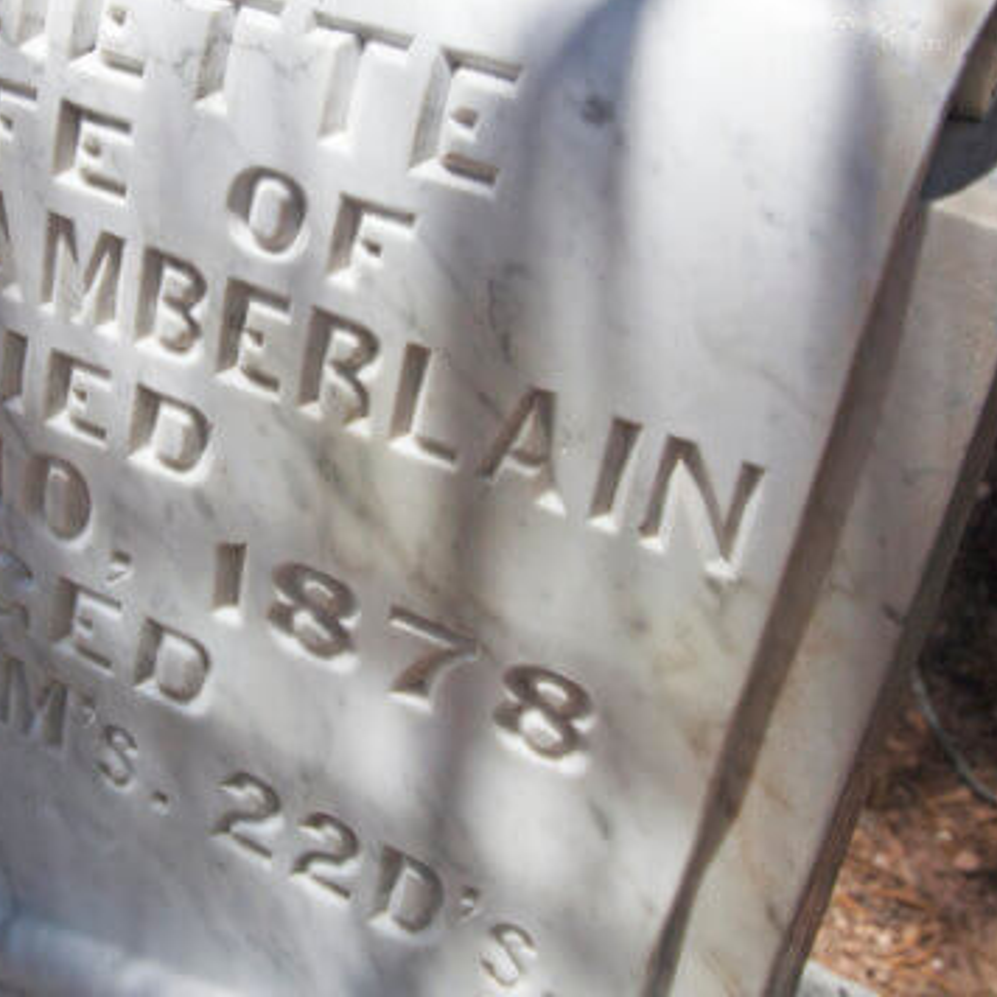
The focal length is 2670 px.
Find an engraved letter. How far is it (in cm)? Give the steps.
Location: (466, 121)
Opposite edges: (455, 186), (477, 57)
Span in pixels = sqrt((477 - 455)^2 + (186 - 57)^2) = 131 px
Real span ≈ 4.8 cm
Depth = focal length * real span / span in pixels = 2670 * 4.8 / 131 = 97.8 cm
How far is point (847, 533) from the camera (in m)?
0.981
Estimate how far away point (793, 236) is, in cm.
94.9
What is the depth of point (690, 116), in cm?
95.5
